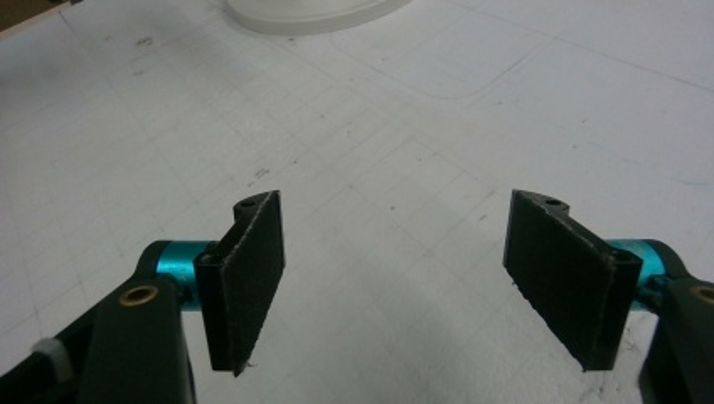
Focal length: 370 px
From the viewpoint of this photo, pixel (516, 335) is 14.2 cm away.
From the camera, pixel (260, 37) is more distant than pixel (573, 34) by 6.9 cm.
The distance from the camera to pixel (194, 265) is 7.0 cm.
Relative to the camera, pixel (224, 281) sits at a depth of 6.8 cm.
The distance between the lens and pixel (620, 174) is 17.7 cm.
